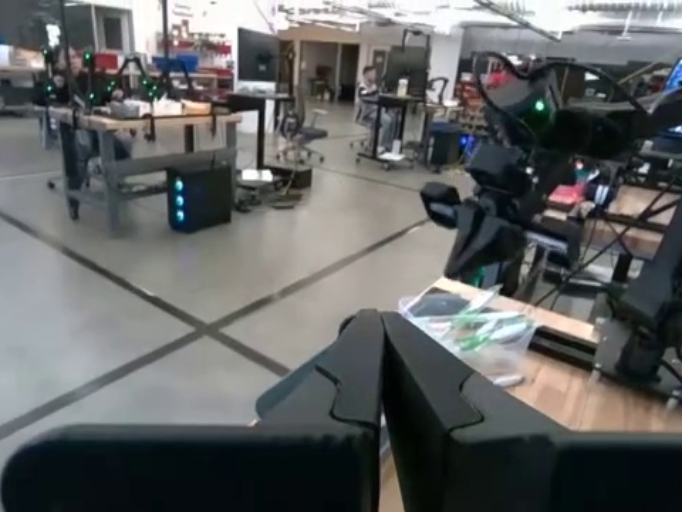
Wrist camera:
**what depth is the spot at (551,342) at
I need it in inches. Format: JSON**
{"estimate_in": 32}

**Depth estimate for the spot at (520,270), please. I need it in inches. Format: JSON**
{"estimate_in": 106}

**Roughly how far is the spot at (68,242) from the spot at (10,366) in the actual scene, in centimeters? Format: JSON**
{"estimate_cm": 149}

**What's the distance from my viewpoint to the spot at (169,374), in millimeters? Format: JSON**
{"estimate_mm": 1991}

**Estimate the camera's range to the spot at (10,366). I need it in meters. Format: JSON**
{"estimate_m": 1.94}

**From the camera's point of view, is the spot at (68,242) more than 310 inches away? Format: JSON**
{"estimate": false}

